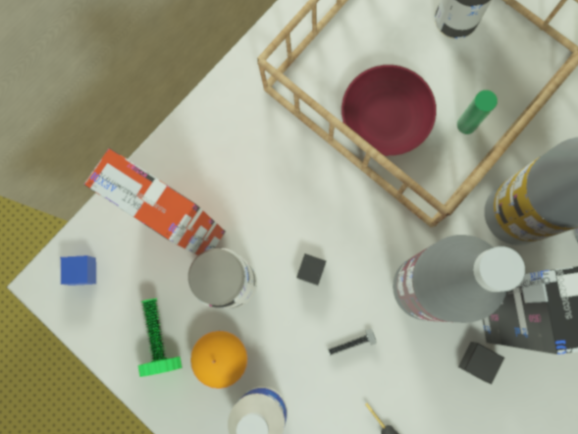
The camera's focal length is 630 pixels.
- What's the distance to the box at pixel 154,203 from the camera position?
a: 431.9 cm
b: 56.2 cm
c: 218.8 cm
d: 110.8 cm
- b
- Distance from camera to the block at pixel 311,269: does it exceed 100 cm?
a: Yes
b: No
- b
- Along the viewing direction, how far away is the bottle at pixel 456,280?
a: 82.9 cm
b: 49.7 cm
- b
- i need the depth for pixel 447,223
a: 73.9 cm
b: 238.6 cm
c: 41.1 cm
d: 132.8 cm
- a
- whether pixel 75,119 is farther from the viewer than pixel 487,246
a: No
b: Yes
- b
